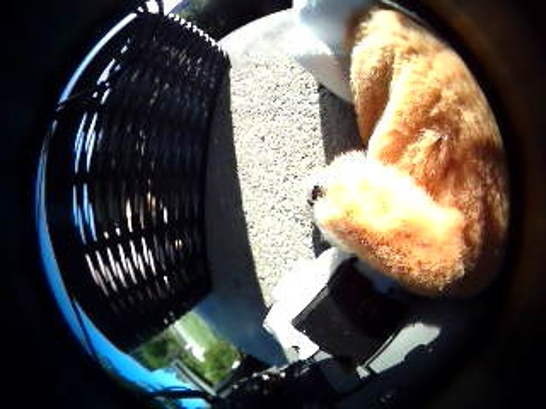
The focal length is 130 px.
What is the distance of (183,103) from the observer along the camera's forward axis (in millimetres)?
69

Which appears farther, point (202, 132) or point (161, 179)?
point (202, 132)

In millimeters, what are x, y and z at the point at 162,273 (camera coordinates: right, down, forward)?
(-88, 58, 75)

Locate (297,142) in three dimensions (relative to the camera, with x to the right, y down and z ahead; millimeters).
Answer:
(14, -34, 69)

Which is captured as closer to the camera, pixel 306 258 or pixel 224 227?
pixel 306 258

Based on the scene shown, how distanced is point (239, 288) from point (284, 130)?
0.137m

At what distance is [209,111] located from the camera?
0.305 ft

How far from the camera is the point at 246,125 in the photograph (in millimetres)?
83

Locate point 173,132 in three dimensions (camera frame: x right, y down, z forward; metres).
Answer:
(-0.071, -0.050, 0.071)

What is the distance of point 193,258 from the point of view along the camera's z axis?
105mm

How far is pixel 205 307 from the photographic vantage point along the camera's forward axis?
0.594 ft

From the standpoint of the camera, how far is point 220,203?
102 mm

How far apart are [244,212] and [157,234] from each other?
6.8cm

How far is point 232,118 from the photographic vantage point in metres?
0.088

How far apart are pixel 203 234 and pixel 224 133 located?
0.093 meters

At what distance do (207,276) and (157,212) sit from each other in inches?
3.60

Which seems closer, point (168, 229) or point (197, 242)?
point (168, 229)

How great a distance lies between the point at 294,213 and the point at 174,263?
10.6 centimetres

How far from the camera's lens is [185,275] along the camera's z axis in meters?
0.096

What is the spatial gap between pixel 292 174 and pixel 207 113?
3.72 inches

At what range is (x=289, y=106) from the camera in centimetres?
6.8
